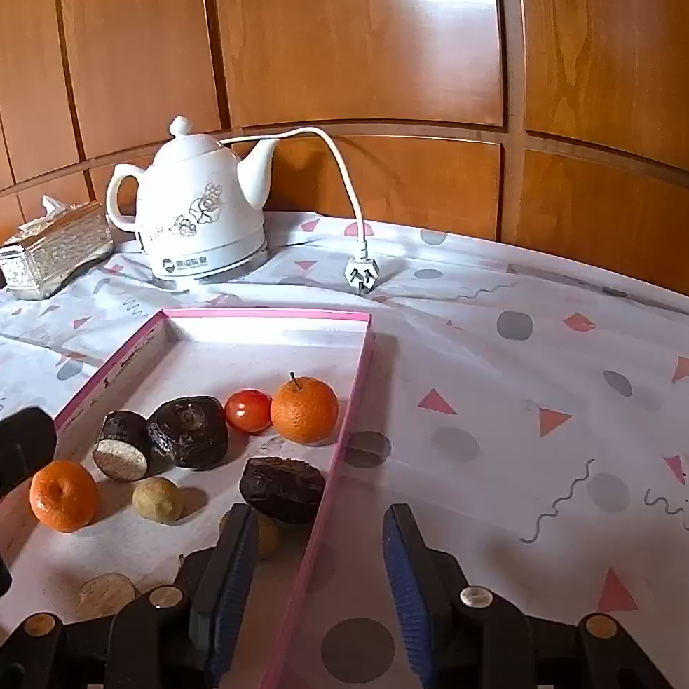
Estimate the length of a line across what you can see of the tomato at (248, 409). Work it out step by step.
Real size ≈ 2.5 cm
Opposite edges: (248, 389), (248, 432)
Size in the image = 432 − 389 = 43 px
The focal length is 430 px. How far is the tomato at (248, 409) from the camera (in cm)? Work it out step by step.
Distance from the camera = focal length × real size ÷ size in the image = 430 × 2.5 ÷ 43 = 25.0 cm
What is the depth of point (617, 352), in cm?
28.8
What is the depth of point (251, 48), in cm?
41.1
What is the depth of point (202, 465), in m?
0.236
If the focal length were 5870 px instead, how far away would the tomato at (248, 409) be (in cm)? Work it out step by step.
Distance from the camera = focal length × real size ÷ size in the image = 5870 × 2.5 ÷ 43 = 341.3 cm
